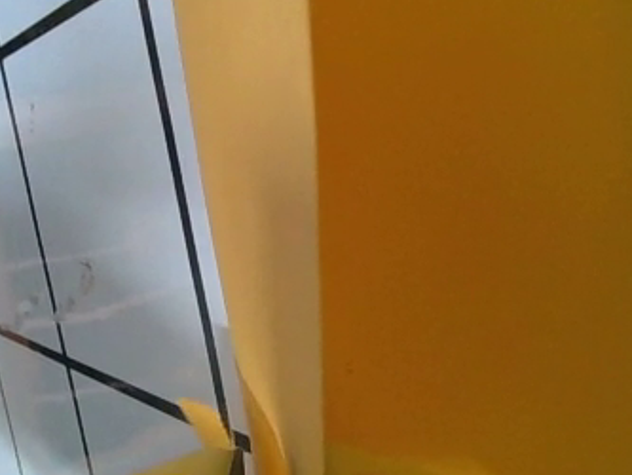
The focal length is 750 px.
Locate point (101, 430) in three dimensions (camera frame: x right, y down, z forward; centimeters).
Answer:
(-6.7, 6.0, 23.0)

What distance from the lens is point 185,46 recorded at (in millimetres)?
131

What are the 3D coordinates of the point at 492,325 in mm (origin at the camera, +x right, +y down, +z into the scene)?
(22, 11, 95)

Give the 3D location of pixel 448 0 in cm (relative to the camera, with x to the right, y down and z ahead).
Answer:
(1.5, -2.8, 8.7)

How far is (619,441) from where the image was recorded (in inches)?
3.39

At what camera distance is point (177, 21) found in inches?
5.27

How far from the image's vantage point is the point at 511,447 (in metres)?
0.10

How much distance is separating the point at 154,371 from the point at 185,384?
15 millimetres

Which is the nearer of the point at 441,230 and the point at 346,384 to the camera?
the point at 441,230

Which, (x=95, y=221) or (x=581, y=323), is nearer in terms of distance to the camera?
(x=581, y=323)

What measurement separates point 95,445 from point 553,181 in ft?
0.64

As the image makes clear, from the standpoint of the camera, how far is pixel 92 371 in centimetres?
22.4

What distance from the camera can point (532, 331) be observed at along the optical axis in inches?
3.59

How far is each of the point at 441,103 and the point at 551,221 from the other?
0.063 feet

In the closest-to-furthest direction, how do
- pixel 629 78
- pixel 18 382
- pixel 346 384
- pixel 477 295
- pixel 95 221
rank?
pixel 629 78 < pixel 477 295 < pixel 346 384 < pixel 95 221 < pixel 18 382

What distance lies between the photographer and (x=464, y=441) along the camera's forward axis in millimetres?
103

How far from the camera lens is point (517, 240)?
0.09 m

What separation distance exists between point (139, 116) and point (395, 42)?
0.269ft

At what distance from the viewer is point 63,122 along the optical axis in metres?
0.20

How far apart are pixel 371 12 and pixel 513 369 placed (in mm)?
48

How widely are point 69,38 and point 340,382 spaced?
0.11 m

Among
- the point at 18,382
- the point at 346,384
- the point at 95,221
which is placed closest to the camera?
the point at 346,384
